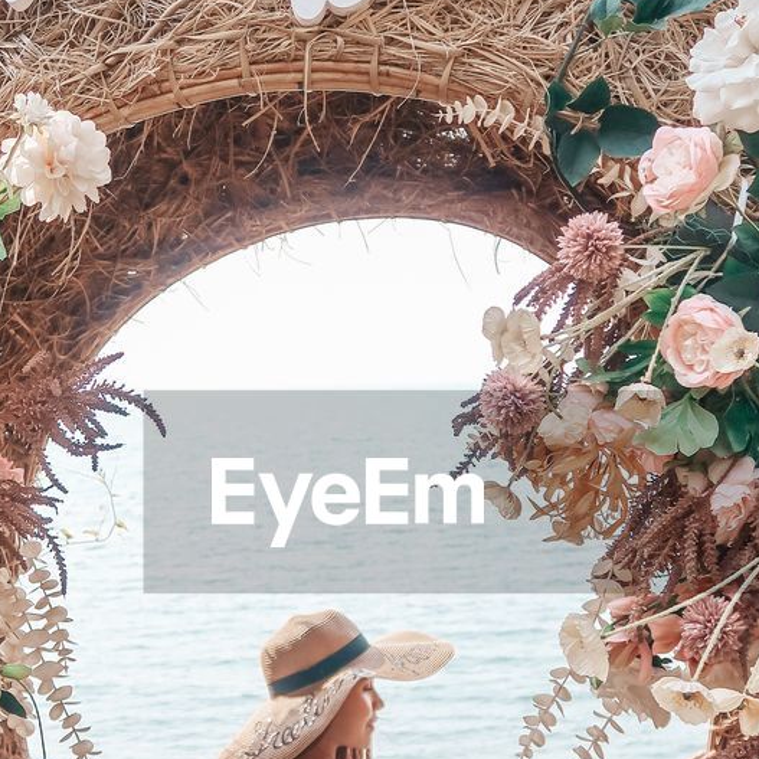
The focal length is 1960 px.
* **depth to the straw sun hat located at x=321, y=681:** 331 cm
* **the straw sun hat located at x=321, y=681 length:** 40 cm
